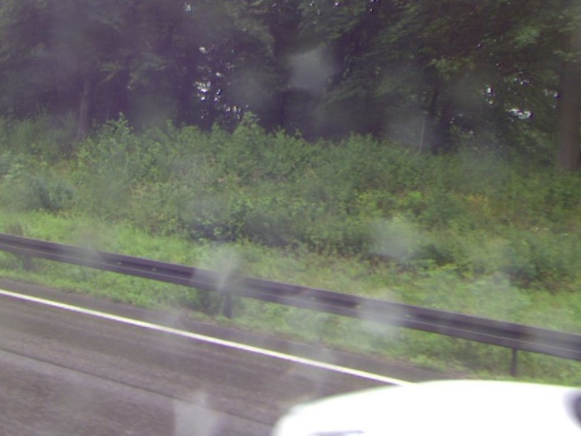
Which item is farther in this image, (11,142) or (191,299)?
(11,142)

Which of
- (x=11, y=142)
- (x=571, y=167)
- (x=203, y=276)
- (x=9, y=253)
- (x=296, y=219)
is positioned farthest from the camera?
(x=11, y=142)

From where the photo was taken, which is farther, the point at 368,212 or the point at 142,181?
the point at 142,181

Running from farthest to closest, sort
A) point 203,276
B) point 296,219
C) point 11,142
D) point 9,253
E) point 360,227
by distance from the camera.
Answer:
1. point 11,142
2. point 296,219
3. point 360,227
4. point 9,253
5. point 203,276

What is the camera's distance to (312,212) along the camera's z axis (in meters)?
15.7

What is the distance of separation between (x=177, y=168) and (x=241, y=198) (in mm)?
2632

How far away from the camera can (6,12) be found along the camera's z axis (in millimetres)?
19586

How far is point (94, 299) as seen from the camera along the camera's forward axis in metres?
12.0

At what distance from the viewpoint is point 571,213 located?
1677cm

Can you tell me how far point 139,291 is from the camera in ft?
41.3

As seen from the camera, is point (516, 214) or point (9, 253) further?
point (516, 214)

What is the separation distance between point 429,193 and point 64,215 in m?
7.81

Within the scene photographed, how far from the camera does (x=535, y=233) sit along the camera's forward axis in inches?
524

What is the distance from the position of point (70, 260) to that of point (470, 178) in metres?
9.76

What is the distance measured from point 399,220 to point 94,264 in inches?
242

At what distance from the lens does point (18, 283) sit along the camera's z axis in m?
12.5

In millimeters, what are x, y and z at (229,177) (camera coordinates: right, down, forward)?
(-1481, -929, 18575)

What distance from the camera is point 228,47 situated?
26321mm

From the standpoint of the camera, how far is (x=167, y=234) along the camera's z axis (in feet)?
51.2

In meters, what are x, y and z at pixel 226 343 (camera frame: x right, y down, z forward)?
(-0.81, 1.50, 9.65)

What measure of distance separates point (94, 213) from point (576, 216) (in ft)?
31.9

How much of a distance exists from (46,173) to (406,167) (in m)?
8.69

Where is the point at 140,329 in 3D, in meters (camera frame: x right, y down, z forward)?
(-1.91, 1.37, 9.78)
